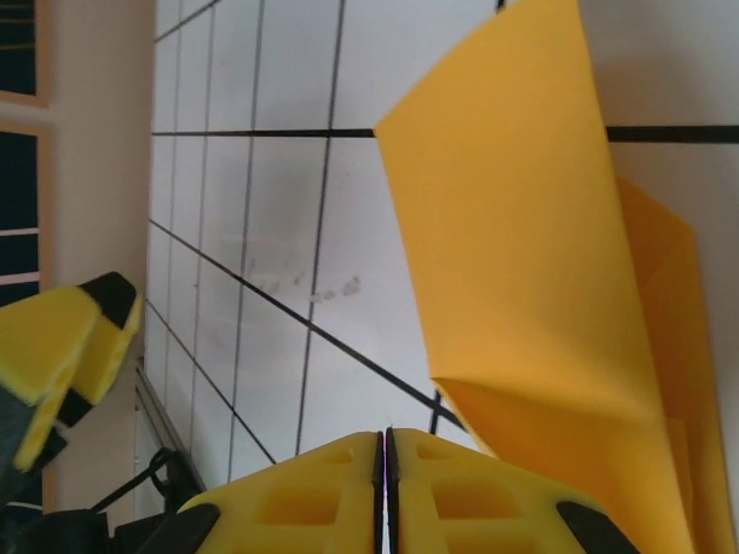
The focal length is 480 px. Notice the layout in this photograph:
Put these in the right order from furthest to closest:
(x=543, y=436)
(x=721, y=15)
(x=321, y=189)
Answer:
(x=321, y=189)
(x=543, y=436)
(x=721, y=15)

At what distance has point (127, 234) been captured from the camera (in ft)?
1.986

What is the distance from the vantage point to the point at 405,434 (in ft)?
0.278

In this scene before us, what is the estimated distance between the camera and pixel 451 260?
0.491 feet

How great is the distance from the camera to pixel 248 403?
333 millimetres

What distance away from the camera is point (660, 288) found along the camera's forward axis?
11.4 cm

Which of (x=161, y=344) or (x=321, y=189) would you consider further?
(x=161, y=344)

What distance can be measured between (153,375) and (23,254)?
0.204 meters

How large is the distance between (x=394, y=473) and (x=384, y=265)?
0.451 feet

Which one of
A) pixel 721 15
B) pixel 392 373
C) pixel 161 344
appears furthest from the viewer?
pixel 161 344

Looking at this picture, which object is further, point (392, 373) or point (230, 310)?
point (230, 310)

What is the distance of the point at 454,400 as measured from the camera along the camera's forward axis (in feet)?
0.516

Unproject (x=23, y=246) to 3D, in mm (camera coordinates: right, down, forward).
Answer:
(-403, -36, 556)

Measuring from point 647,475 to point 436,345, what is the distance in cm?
7.4

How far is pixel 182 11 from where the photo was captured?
1.467 feet

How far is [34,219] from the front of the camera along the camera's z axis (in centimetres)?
55.6

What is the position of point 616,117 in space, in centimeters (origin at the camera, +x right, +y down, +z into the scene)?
(6.4, -4.1, 12.3)

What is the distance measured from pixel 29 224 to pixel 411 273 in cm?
56.2

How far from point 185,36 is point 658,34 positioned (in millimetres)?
434

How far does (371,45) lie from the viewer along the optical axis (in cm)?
20.7

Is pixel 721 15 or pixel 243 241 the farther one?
pixel 243 241

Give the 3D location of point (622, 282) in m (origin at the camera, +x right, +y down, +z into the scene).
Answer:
(0.056, 0.001, 0.104)

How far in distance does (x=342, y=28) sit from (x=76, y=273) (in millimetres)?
516
